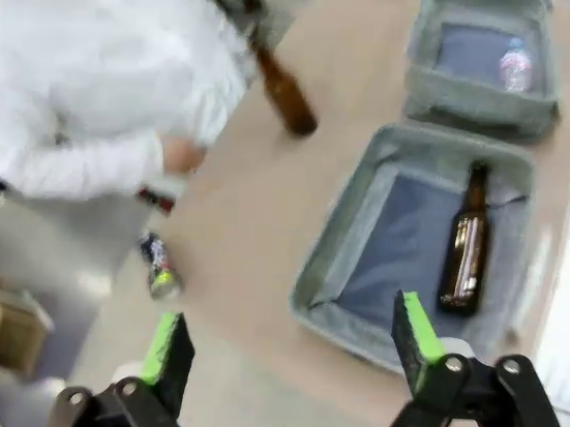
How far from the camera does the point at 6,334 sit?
1659 mm

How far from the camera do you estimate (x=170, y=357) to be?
0.12 m

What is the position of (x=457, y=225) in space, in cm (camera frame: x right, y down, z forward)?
(20.0, 1.4, 40.4)

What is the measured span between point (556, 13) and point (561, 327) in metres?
0.58

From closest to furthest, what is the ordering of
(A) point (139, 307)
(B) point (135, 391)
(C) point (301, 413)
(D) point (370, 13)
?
1. (B) point (135, 391)
2. (D) point (370, 13)
3. (C) point (301, 413)
4. (A) point (139, 307)

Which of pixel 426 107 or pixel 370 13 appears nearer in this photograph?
pixel 426 107

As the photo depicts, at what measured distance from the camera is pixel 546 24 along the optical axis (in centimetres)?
43.2

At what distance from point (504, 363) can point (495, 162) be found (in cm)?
39.9

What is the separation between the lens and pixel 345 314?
0.45 meters

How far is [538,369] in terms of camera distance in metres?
0.44

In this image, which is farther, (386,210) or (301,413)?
(301,413)

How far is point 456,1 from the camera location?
56.3cm

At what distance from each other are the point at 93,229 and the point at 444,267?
2.05 m

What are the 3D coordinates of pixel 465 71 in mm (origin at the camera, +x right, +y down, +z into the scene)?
(300, -234, 544)

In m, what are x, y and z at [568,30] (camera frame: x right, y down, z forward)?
(0.540, -0.343, 0.500)

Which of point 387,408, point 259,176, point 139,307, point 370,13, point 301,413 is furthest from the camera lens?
point 139,307

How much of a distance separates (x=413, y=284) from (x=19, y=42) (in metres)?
0.68

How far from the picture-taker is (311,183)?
0.56 m

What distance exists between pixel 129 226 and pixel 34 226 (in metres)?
1.03

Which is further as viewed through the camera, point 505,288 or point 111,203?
point 111,203

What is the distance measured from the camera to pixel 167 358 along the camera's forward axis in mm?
115

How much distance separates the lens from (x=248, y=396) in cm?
131.6

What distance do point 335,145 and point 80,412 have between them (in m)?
0.54
